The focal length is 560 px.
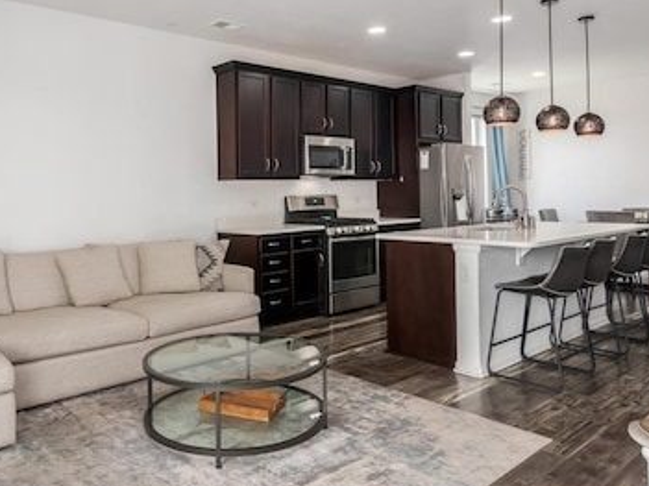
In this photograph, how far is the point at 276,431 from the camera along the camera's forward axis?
296 cm

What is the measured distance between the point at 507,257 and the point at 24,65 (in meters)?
3.97

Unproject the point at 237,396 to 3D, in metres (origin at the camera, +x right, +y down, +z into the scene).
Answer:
(-0.48, 0.82, 3.05)

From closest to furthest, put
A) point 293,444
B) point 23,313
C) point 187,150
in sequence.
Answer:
point 293,444, point 23,313, point 187,150

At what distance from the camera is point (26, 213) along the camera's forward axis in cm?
408

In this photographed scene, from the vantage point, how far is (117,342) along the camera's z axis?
3.52 metres

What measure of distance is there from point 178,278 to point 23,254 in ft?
3.85

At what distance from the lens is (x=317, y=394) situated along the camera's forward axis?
11.6ft

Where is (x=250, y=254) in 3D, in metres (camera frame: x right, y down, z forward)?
(-0.71, 0.10, 5.18)

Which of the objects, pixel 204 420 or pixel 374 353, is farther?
pixel 374 353

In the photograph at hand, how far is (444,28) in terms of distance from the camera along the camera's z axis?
5191mm

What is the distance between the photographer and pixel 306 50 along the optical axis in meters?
5.83

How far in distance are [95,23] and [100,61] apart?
0.32m

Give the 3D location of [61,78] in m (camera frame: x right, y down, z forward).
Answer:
(-2.13, -1.33, 4.20)

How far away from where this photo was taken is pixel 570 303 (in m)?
5.06

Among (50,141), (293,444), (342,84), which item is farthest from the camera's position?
(342,84)

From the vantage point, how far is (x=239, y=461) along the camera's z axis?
2.69 metres

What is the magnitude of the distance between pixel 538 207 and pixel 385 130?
12.2ft

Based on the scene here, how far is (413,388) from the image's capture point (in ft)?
12.3

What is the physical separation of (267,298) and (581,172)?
19.4ft

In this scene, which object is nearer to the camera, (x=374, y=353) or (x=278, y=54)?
(x=374, y=353)

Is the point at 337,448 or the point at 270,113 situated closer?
the point at 337,448

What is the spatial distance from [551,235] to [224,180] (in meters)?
2.94
